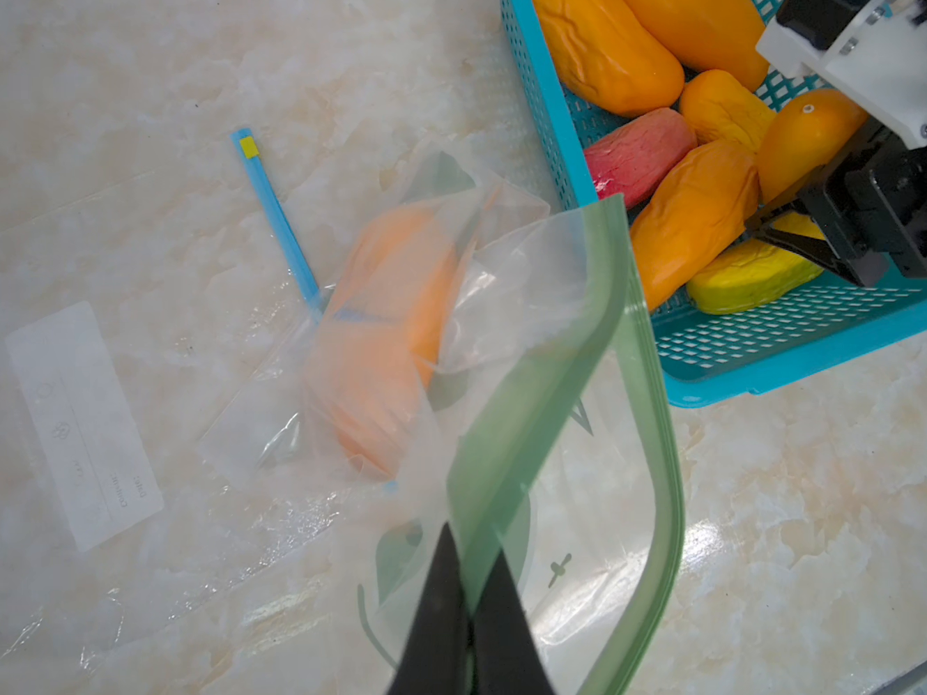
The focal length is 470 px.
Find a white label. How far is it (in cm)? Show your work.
Position in the image: (60, 356)
Edge pixels: (44, 317), (122, 530)
Size in the image = √((122 − 44)² + (530 − 317)²) = 227 px
Physical size ≈ 13.7 cm
Distance from the camera = focal length × physical size / size in the image = 470 × 13.7 / 227 = 28.4 cm
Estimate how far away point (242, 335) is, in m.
0.318
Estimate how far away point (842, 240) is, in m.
0.242
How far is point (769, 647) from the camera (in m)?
0.328
